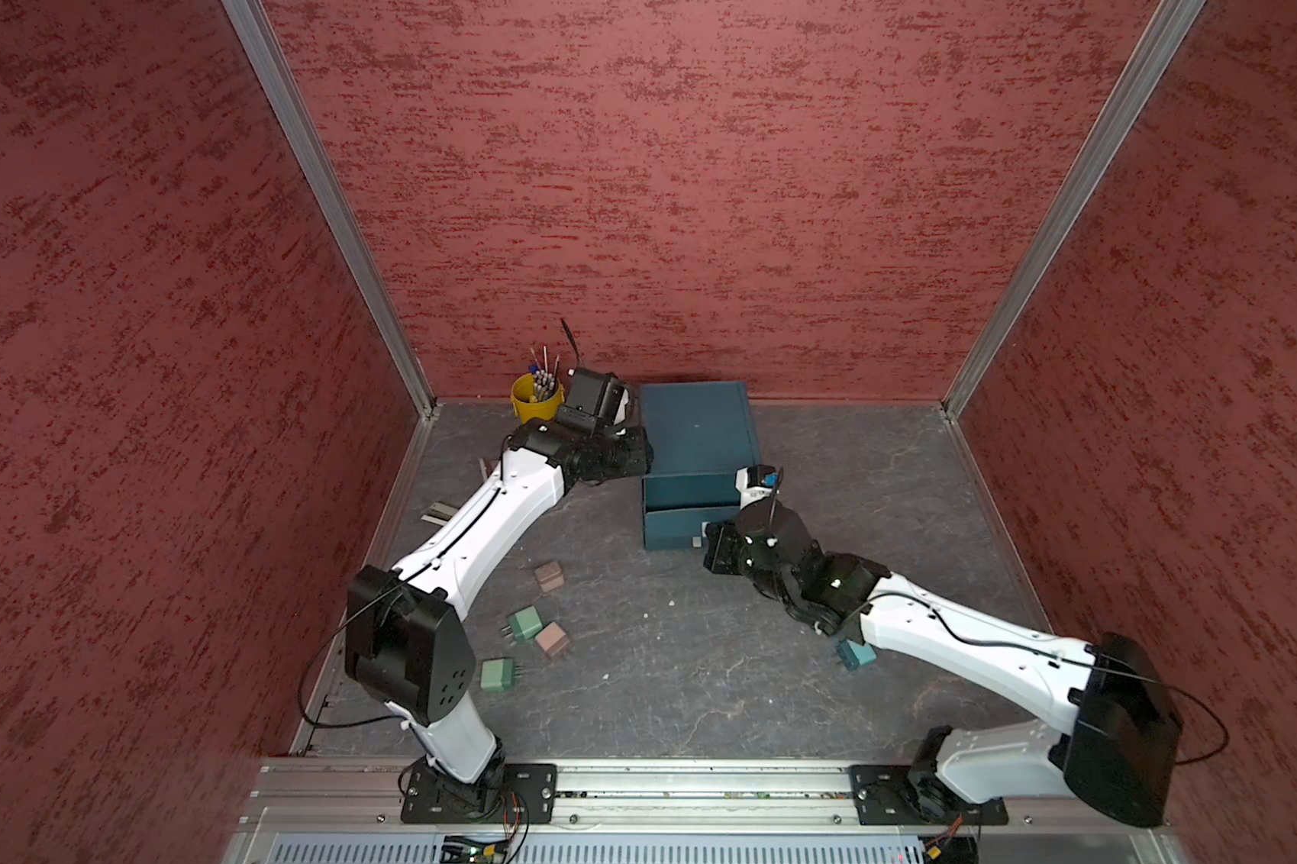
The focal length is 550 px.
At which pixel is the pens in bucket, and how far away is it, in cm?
(543, 368), 112.2 cm
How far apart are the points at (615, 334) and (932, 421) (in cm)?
71.4
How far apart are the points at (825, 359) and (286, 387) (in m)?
0.98
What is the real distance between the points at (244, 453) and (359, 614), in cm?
46.0
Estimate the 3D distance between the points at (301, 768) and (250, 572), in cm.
29.1
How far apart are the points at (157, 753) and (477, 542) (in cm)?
48.4
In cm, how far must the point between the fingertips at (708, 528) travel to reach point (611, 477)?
16.2
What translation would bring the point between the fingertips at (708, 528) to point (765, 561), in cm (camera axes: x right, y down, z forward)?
4.7, 0.9, -20.0
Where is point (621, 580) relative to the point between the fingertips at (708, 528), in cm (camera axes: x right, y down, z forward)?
-13.8, 11.2, 16.0
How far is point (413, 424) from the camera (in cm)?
125.5
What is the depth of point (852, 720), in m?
0.82
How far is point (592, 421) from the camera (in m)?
0.64
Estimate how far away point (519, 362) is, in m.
1.18
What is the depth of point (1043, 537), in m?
0.99
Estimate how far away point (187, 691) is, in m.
0.65
